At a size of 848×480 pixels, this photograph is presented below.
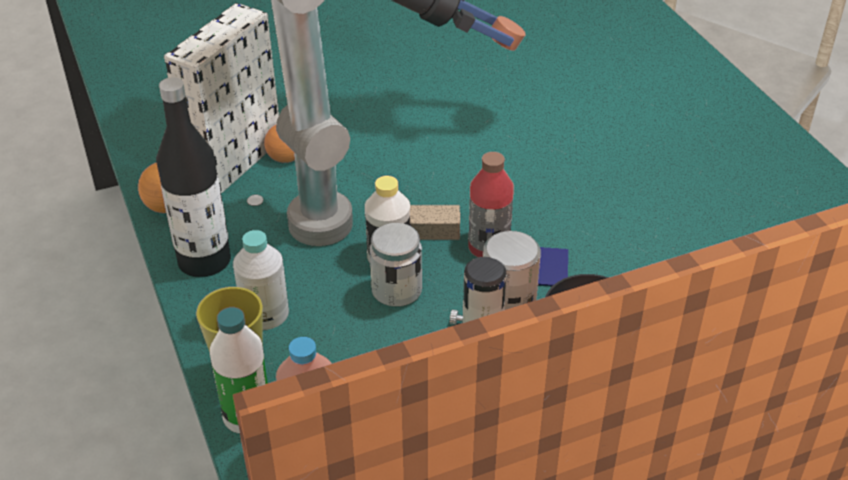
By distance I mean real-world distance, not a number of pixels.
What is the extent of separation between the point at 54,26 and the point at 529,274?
1597mm

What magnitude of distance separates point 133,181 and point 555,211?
650 mm

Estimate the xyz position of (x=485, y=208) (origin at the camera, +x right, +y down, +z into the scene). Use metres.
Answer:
(0.084, -0.043, 1.542)

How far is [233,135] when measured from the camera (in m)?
1.690

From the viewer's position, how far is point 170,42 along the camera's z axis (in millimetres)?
2027

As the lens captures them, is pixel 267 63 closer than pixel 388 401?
No

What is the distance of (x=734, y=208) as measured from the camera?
66.36 inches

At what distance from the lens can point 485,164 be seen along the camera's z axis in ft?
4.964

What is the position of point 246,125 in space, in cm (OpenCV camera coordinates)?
(-27.0, -17.4, 171.1)

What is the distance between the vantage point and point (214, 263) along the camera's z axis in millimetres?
1572

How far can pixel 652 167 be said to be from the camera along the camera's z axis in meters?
1.758

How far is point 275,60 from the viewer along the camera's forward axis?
1983 millimetres

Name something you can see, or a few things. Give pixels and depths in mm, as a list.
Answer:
- bottle [235, 362]: 1295 mm
- box [229, 87]: 1638 mm

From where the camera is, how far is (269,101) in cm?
174.4

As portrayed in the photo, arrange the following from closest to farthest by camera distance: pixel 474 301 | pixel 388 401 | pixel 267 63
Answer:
pixel 388 401, pixel 474 301, pixel 267 63

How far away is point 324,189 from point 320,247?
0.308ft

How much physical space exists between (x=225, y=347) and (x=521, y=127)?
0.735 metres

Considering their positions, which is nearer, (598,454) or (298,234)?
(598,454)
